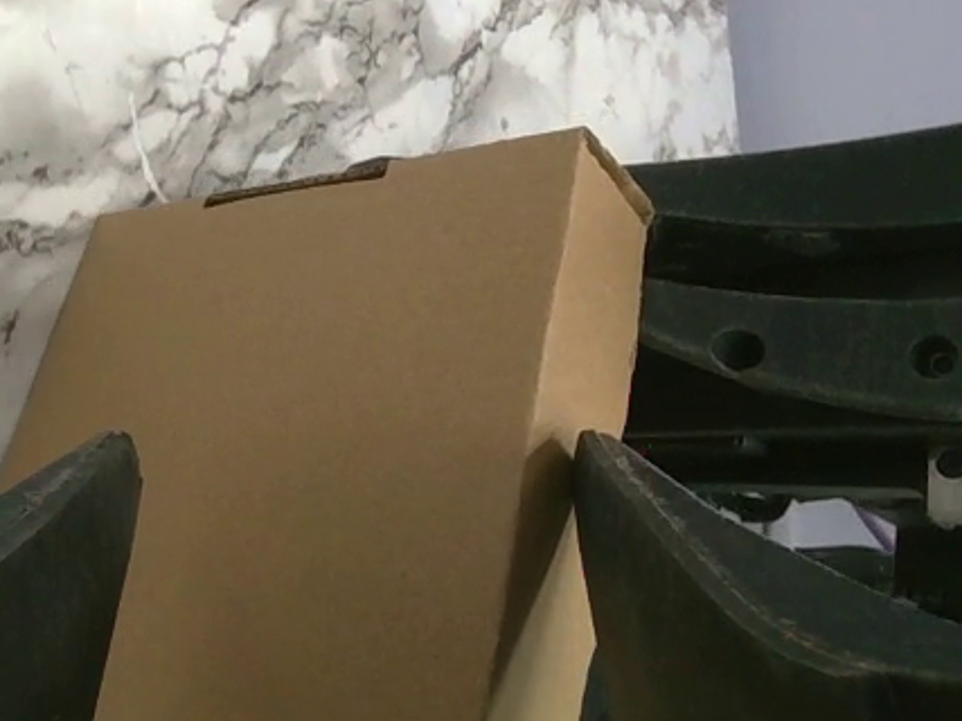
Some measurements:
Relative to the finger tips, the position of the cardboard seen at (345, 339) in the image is higher.
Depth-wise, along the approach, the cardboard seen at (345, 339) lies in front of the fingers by 0.025 m.
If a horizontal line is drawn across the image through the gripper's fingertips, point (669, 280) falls above it.
